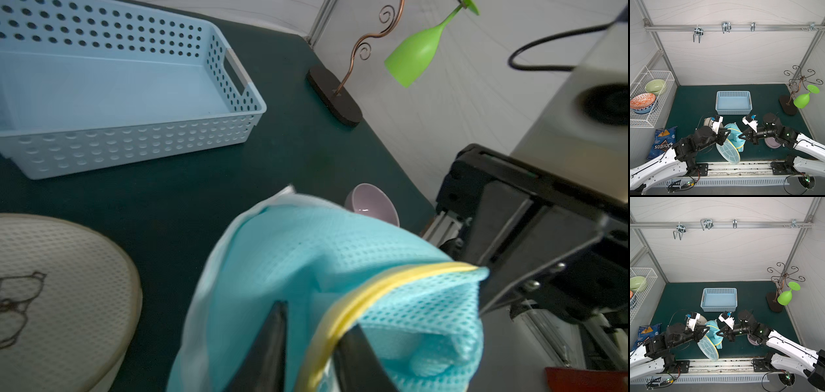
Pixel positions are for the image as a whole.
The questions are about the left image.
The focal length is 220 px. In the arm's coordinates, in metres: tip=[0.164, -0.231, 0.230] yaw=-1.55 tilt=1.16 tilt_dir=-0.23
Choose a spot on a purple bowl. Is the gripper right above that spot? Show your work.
Purple bowl: pixel (370, 203)
Going straight down, the gripper lands at: (310, 314)
Gap right in the picture ≈ 0.247 m
Gap up in the picture ≈ 0.231 m
Picture right, in the arm's axes = (cos(yaw), sin(yaw)) = (cos(-1.55), sin(-1.55)) = (0.021, -1.000)
Picture up, in the arm's axes = (-sin(yaw), cos(yaw)) = (1.000, 0.021)
Move = gap right × picture right + gap up × picture up = 0.247 × (0.021, -1.000) + 0.231 × (1.000, 0.021) = (0.236, -0.242) m
Target = tip + move = (0.164, -0.231) + (0.236, -0.242) = (0.400, -0.473) m
Length of the move = √(0.236² + (-0.242)²) = 0.338 m
Lined up (within 0.02 m)? 0.338 ≥ 0.02, so no
